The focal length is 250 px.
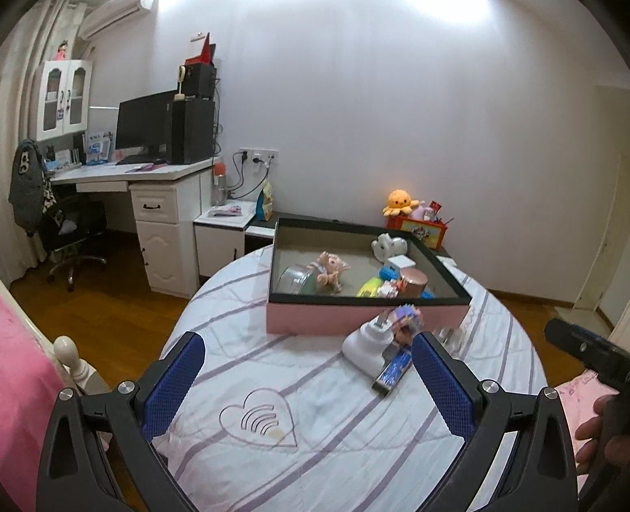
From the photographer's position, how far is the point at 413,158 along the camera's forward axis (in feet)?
4.460

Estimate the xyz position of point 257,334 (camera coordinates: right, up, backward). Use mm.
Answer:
(-67, -92, -279)

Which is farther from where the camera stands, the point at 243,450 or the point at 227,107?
the point at 227,107

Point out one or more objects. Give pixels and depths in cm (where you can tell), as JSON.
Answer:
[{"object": "striped cloth", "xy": [311, 400], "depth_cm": 21.1}, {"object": "bedpost", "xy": [68, 352]}, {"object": "blue battery pack", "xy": [390, 374], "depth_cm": 23.7}, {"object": "white plug adapter", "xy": [368, 343], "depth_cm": 24.3}, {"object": "white desk", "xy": [157, 176], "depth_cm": 96.1}]

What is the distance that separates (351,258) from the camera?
1.557 ft

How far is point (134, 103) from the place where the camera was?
1094 mm

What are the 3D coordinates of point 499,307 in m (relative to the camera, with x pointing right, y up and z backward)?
(0.361, -0.098, -0.383)

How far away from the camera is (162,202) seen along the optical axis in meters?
1.023

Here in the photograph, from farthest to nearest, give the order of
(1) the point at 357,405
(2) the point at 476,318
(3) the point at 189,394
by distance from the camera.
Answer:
(2) the point at 476,318
(1) the point at 357,405
(3) the point at 189,394

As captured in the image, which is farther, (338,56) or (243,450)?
(338,56)

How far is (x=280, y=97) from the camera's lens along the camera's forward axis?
124.6 cm

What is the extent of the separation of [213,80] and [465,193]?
1.718m

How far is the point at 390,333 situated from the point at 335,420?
0.109 metres

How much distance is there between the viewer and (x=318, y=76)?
3.850 feet

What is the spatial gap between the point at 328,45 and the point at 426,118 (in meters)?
0.725

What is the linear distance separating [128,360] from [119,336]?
181 millimetres

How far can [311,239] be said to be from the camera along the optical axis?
48.5 cm

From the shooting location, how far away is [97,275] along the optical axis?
127.4 centimetres
